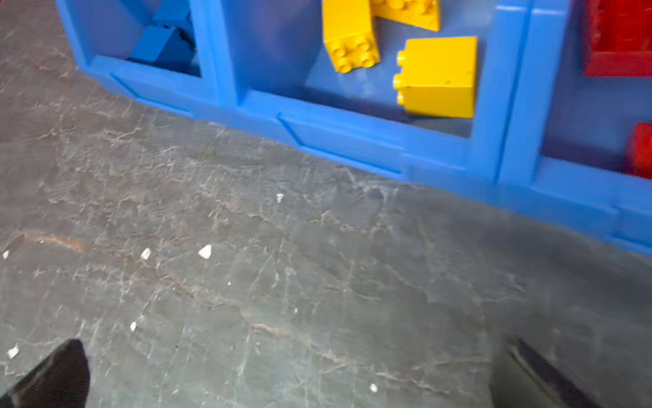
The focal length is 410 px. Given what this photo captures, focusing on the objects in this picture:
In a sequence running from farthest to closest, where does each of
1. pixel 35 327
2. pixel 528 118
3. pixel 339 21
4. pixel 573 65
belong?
pixel 35 327 → pixel 339 21 → pixel 573 65 → pixel 528 118

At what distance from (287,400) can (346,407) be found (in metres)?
0.03

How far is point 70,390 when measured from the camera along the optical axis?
3.60 inches

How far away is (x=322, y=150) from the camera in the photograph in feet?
0.80

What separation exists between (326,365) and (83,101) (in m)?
0.32

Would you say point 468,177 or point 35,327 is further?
point 35,327

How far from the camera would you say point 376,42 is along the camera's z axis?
0.875 ft

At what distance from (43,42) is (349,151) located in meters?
0.42

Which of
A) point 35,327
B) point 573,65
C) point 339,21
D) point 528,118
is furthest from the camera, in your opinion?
point 35,327

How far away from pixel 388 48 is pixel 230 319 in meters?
0.20

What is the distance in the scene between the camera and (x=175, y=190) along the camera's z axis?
300 millimetres

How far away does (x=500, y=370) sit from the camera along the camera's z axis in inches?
4.05

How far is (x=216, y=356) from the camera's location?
0.821 ft

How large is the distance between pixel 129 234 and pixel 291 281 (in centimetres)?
13.3

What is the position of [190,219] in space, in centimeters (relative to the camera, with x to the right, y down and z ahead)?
(-9.6, 0.9, 28.7)

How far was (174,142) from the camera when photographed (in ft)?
1.04

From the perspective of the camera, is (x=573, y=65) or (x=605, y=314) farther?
(x=573, y=65)

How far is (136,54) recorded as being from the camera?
0.32 m

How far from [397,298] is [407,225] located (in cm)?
3.7

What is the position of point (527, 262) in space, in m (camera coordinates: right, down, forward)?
(0.097, 0.024, 0.222)

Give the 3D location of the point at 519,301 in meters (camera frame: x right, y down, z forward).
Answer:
(0.090, 0.041, 0.218)

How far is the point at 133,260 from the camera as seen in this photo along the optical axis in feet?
0.95

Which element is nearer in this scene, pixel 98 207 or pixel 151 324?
pixel 151 324
